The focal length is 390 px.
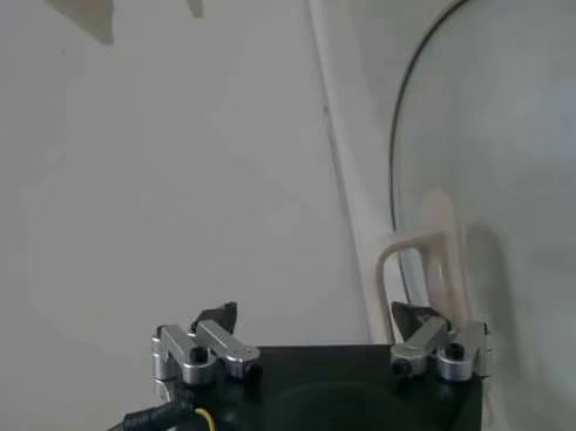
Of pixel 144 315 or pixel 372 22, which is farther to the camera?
pixel 144 315

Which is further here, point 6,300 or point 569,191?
point 6,300

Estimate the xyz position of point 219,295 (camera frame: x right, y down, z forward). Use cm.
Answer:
(-9.8, 11.5, 55.5)

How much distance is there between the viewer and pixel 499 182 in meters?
0.18

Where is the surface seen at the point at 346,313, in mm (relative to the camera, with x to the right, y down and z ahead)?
(88, 146, 574)

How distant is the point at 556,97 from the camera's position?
139mm

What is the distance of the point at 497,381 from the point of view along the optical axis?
0.22 meters

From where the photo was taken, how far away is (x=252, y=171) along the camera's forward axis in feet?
1.76

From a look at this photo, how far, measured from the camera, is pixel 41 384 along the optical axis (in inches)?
21.77

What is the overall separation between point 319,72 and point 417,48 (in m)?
0.31

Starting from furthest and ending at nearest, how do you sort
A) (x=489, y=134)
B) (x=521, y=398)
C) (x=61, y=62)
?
(x=61, y=62) > (x=521, y=398) > (x=489, y=134)

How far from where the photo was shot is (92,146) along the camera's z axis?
514 mm

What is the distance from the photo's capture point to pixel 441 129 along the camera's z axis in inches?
8.90

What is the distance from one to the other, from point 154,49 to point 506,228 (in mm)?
480

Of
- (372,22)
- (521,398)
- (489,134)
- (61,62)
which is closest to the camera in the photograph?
(489,134)

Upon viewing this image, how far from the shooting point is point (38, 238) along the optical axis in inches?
20.68

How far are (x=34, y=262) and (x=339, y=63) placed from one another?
47.7 centimetres

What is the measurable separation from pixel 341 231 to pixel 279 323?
6.47 inches

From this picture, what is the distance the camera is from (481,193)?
200 mm

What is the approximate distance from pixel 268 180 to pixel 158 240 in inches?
6.80

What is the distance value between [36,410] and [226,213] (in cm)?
40.0

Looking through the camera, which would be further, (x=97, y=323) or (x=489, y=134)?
(x=97, y=323)

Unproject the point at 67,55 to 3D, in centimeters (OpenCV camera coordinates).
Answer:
(-28.3, -20.5, 49.7)
